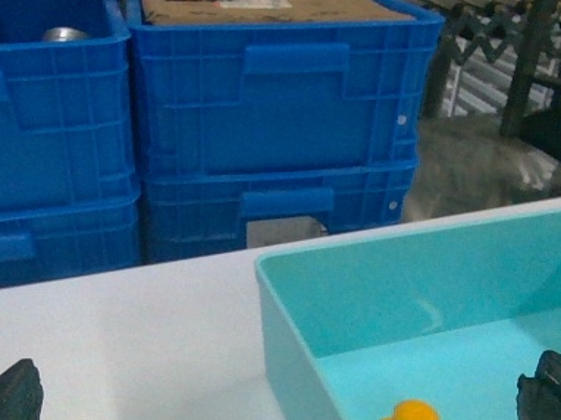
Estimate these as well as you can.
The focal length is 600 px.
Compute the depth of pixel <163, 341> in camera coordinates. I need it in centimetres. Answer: 46.8
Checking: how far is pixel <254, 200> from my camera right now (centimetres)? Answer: 64.0
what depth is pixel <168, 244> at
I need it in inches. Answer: 25.8
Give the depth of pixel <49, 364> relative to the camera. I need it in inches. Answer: 17.2
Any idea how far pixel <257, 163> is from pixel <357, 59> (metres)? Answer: 0.147
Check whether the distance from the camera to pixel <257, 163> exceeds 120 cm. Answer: no
